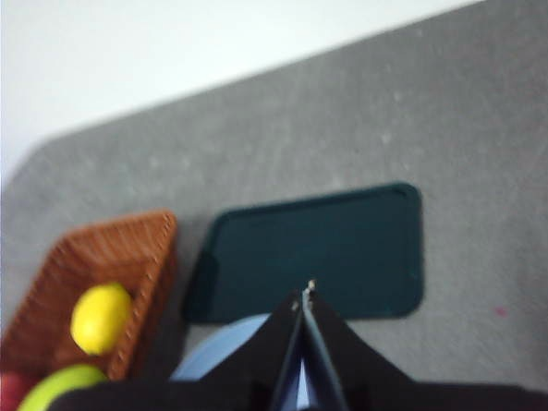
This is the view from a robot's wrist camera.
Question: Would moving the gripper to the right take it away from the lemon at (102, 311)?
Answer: yes

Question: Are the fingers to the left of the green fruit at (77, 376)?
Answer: no

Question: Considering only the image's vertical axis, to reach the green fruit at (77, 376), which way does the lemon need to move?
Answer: down

